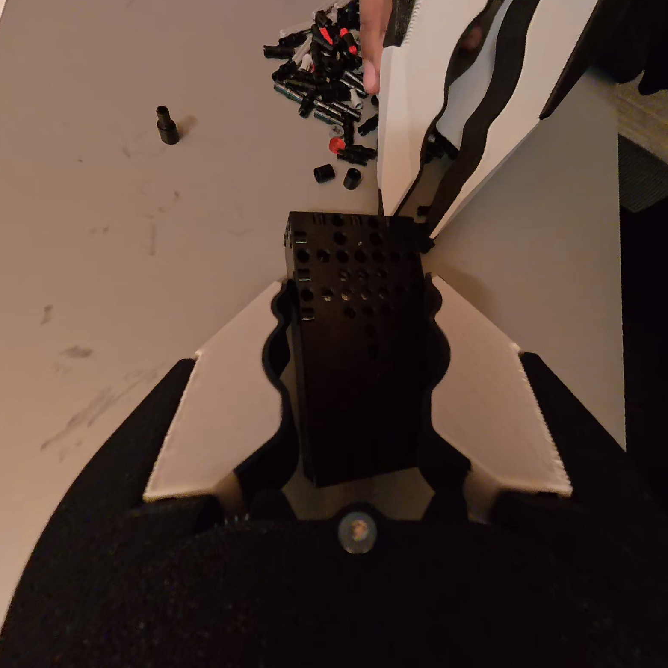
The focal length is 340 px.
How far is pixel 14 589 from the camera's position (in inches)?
4.54

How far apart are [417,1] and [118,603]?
0.528ft

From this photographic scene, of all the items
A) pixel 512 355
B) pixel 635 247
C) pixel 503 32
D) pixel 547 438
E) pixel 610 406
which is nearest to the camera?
pixel 547 438

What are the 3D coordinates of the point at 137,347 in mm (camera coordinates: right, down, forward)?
(-74, 4, 140)

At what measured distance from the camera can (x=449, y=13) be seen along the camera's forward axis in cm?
10.5

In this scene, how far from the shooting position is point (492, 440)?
69 mm

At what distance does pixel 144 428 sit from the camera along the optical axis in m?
0.08

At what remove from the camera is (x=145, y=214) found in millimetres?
149

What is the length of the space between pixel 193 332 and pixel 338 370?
0.203ft

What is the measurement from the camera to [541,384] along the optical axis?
3.14 inches

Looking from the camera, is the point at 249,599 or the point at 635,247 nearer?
the point at 249,599

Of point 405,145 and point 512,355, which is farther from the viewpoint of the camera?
point 405,145

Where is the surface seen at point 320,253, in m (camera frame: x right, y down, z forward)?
(-0.005, -0.034, 0.140)

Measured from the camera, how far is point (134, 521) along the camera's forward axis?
6.2 centimetres

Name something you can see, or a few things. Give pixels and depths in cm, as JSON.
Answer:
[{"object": "grey table", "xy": [105, 213], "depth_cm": 14.6}, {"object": "black perforated block", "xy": [356, 328], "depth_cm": 13.5}]

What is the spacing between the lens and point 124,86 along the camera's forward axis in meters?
0.16

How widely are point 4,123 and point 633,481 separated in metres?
0.23

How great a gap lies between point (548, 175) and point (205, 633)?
27.0 cm
